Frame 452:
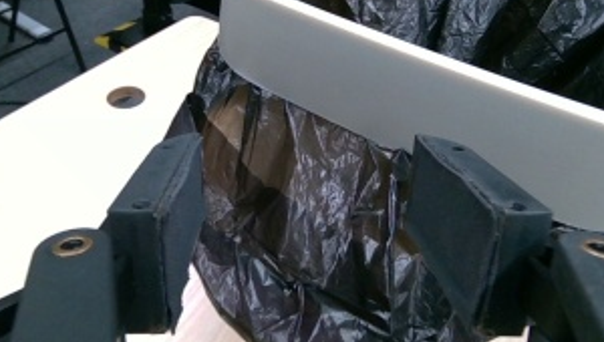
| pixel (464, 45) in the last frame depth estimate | 0.242 m. |
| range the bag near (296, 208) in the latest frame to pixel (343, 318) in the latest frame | 0.039 m. |
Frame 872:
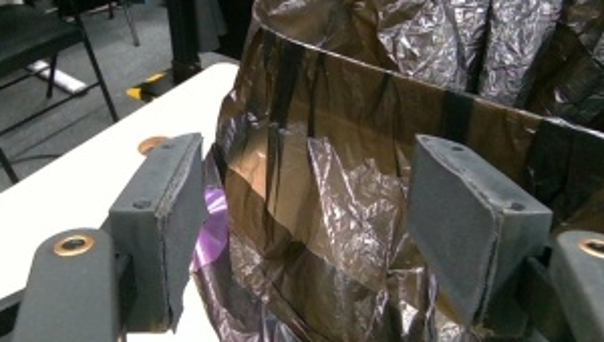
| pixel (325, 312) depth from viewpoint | 0.126 m. |
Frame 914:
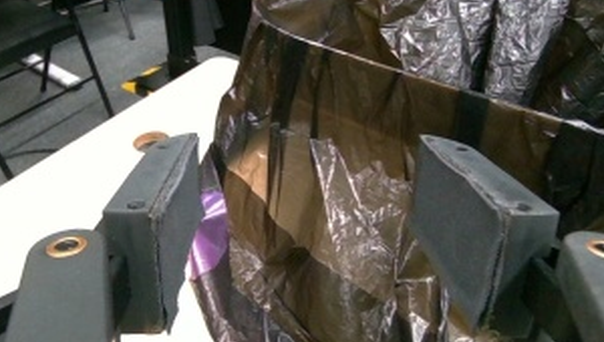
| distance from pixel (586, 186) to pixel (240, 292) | 0.095 m. |
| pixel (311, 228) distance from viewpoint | 0.134 m. |
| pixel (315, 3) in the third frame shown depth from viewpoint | 0.176 m. |
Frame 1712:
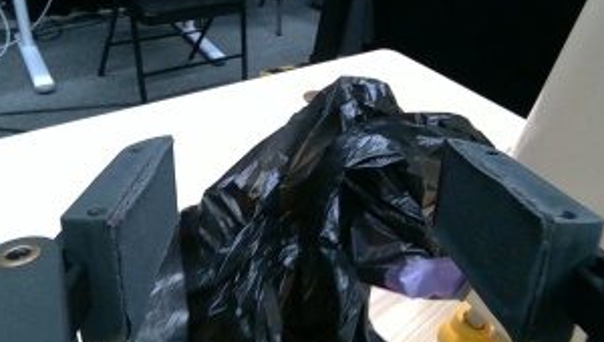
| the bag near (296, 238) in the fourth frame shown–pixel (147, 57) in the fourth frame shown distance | 1.968 m. |
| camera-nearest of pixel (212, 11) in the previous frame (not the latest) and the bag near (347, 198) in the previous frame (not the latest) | The bag near (347, 198) in the previous frame (not the latest). |
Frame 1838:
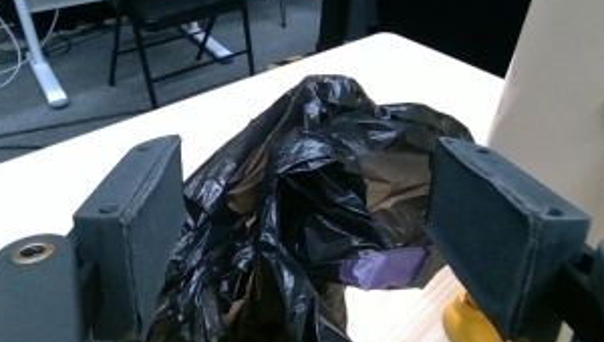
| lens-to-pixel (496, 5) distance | 1.346 m. |
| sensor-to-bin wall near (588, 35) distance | 0.167 m. |
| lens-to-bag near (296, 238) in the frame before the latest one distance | 0.132 m. |
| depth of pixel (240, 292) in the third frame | 0.134 m. |
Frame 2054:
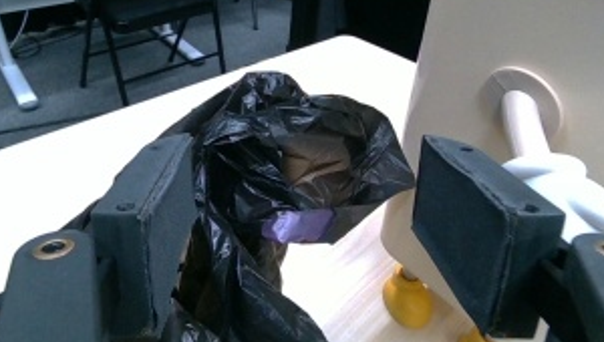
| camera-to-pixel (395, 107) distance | 0.625 m. |
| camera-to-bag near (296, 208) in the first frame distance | 0.145 m. |
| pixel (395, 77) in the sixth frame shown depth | 0.699 m. |
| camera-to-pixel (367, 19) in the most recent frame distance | 1.716 m. |
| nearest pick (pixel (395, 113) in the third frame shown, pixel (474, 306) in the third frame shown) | Pixel (474, 306) in the third frame shown. |
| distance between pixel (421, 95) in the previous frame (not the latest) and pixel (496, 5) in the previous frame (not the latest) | 0.939 m. |
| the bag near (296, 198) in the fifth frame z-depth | 0.144 m. |
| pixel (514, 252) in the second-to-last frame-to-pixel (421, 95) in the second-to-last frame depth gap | 0.533 m. |
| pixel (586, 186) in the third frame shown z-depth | 0.103 m. |
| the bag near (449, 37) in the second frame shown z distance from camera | 0.229 m. |
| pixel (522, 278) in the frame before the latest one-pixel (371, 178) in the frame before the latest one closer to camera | Pixel (522, 278) in the frame before the latest one. |
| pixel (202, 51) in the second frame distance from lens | 1.780 m. |
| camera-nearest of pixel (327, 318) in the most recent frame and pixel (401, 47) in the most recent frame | Pixel (327, 318) in the most recent frame. |
